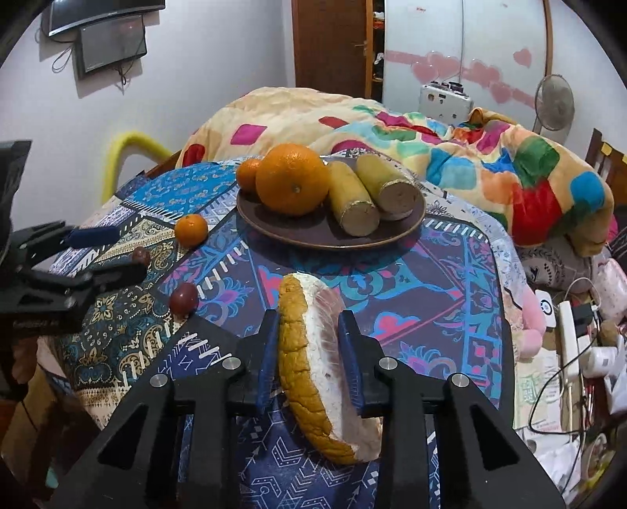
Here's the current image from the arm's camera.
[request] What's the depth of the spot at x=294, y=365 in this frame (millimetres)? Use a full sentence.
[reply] From the lens, the spot at x=294, y=365 is about 96 millimetres away.
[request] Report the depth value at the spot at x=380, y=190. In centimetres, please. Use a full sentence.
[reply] The distance between the lens and the spot at x=380, y=190 is 17.3 centimetres.
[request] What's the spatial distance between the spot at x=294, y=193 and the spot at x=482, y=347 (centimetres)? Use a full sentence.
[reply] The 3D distance between the spot at x=294, y=193 and the spot at x=482, y=347 comes to 18.9 centimetres.
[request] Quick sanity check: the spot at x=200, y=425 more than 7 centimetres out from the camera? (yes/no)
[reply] No.
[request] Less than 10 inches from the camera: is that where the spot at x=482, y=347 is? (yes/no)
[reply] Yes.
